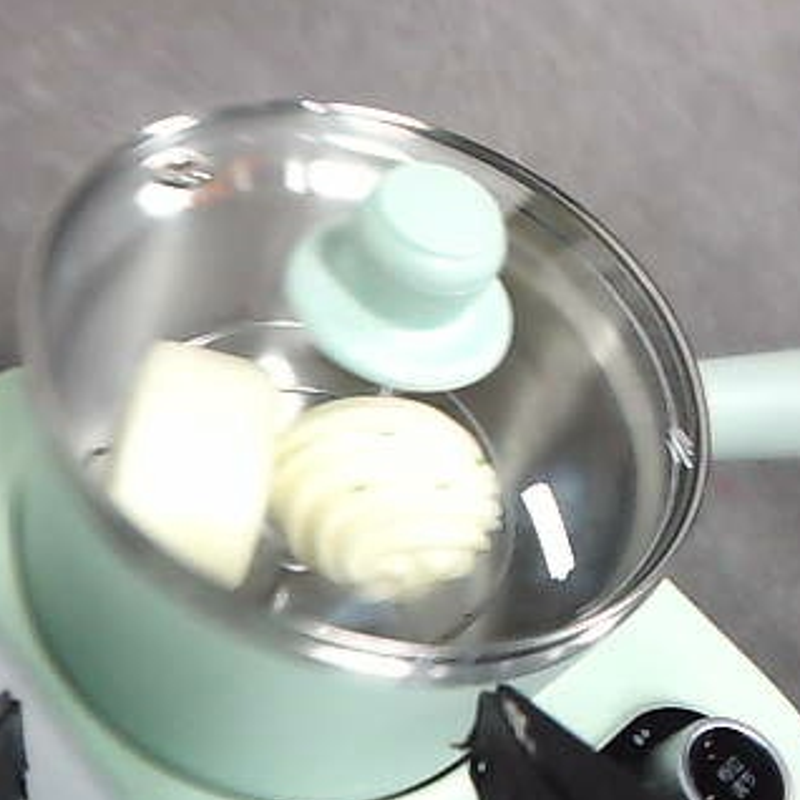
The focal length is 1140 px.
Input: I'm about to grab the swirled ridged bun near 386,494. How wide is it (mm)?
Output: To fit around the swirled ridged bun near 386,494, the fingers should spread 57 mm.
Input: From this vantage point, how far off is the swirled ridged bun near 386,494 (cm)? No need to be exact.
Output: Looking through the camera, the swirled ridged bun near 386,494 is about 27 cm away.
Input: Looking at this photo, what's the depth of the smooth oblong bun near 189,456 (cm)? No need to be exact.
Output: The estimated depth of the smooth oblong bun near 189,456 from the camera is 26 cm.
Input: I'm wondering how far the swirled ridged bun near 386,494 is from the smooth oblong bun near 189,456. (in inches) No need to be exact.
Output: Going straight from the smooth oblong bun near 189,456 to the swirled ridged bun near 386,494 covers 2 in.
